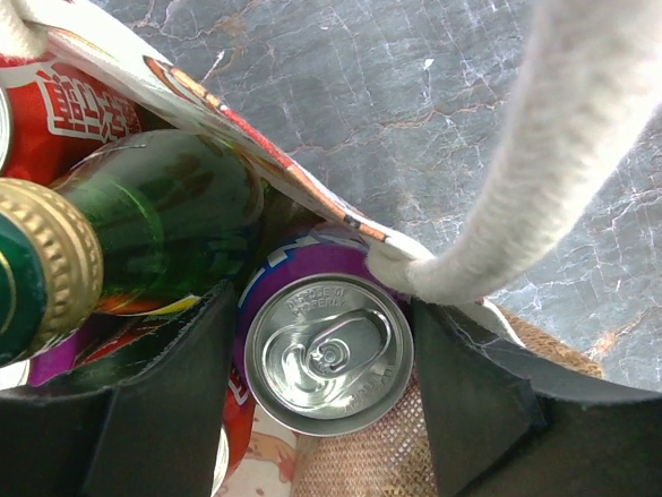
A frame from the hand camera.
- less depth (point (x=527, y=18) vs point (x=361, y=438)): point (x=361, y=438)
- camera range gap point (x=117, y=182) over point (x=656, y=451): 7.6 centimeters
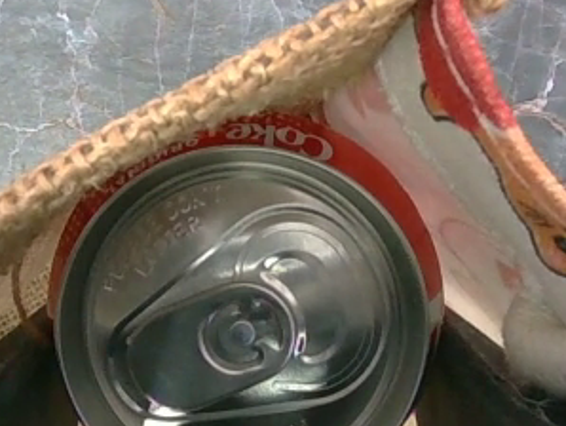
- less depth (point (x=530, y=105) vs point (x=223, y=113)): point (x=223, y=113)
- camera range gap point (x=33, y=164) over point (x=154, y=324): 10.3 centimeters
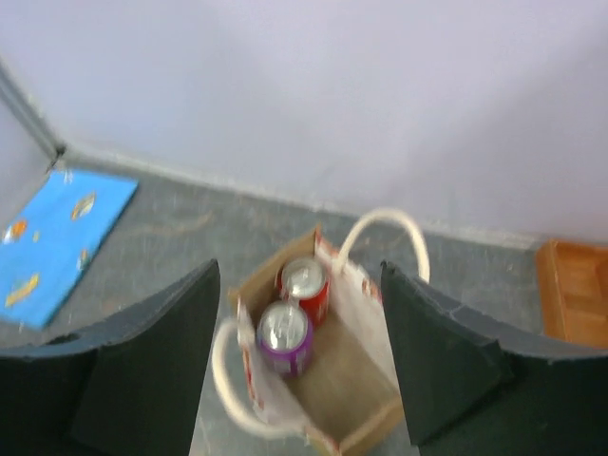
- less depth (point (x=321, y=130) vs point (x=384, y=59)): point (x=384, y=59)
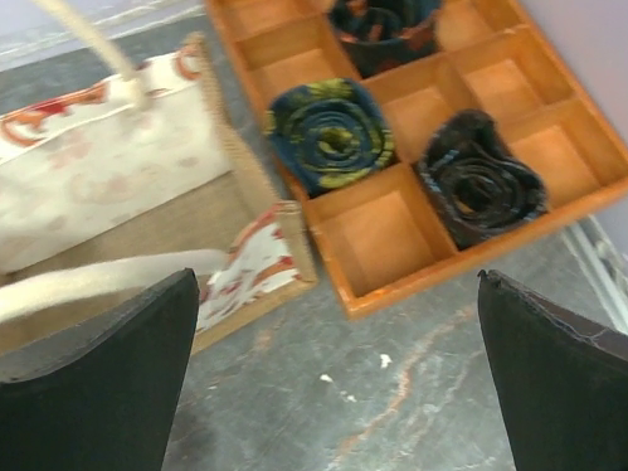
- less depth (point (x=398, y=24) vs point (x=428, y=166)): point (x=428, y=166)
